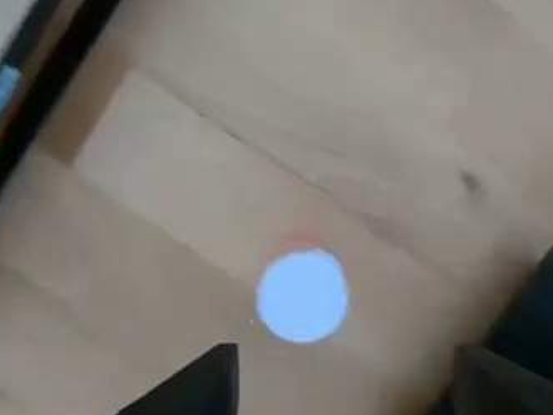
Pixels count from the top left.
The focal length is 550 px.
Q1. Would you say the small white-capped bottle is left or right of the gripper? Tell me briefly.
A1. Left, no doubt.

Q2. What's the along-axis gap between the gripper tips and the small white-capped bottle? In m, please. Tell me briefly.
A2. Close to 0.050 m.

